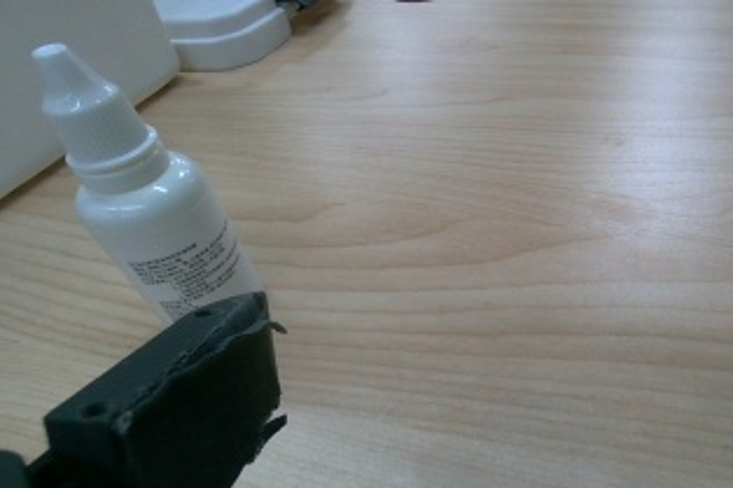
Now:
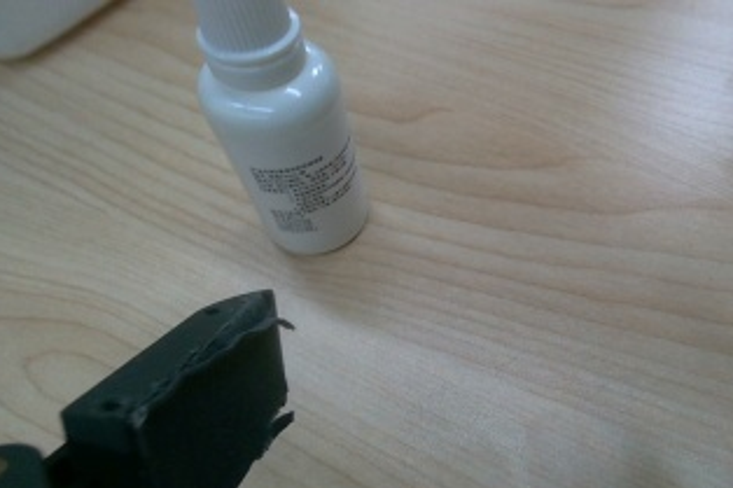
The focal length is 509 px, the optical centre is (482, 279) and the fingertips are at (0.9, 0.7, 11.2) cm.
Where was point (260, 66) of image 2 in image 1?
[123, 170]
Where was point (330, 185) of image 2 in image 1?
[211, 271]
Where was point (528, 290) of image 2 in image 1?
[414, 339]
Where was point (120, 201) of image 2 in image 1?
[33, 330]
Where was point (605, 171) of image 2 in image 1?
[483, 227]
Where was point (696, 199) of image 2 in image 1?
[567, 235]
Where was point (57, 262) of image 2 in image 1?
out of view
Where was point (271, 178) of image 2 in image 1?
[151, 270]
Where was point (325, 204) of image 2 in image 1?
[210, 289]
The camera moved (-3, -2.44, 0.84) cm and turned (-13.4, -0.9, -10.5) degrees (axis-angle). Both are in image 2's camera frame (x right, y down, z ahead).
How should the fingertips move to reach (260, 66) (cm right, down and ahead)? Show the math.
In image 1: (123, 170)
Lens distortion: small
With the camera's turn undone = (123, 170) rotated by (13.4, 0.9, 10.5) degrees = (139, -33)
Parallax in x = 139 - 260 = -121 px
Pixels from centre = 139 - 482 = -343 px
Depth = (focal length × move right - pixels from centre × move ahead) / parallax = (509 × (-3) - (-343) × 0.84) / (-121) = (-1527 - (-288.12)) / (-121) = -1238.88 / (-121) = 10.2 cm
Right of the camera = (x - centre x) × depth / focal length = (260 - 482) × 10.2 / 509 = -4.4 cm
Down from the camera = (y - centre y) × depth / focal length = (66 - 279) × 10.2 / 509 = -4.3 cm
From the fingertips = (right, down, depth) - fingertips = (-4.4, -4.3, 10.2) - (0.9, 0.7, 11.2) = (-5.3, -5.0, -1.0) cm
Is that point where the fingertips would close? no
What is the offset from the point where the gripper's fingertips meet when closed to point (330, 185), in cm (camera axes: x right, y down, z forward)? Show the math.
In image 1: (211, 271)
Lens distortion: small
With the camera's turn undone = (211, 271) rotated by (13.4, 0.9, 10.5) degrees = (227, 99)
Parallax in x = 227 - 330 = -103 px
Pixels from centre = 227 - 482 = -255 px
Depth = (focal length × move right - pixels from centre × move ahead) / parallax = (509 × (-3) - (-255) × 0.84) / (-103) = (-1527 - (-214.2)) / (-103) = -1312.8 / (-103) = 12.7 cm
Right of the camera = (x - centre x) × depth / focal length = (330 - 482) × 12.7 / 509 = -3.8 cm
Down from the camera = (y - centre y) × depth / focal length = (185 - 279) × 12.7 / 509 = -2.3 cm
From the fingertips = (right, down, depth) - fingertips = (-3.8, -2.3, 12.7) - (0.9, 0.7, 11.2) = (-4.7, -3.0, 1.5) cm
Is that point where the fingertips would close? no
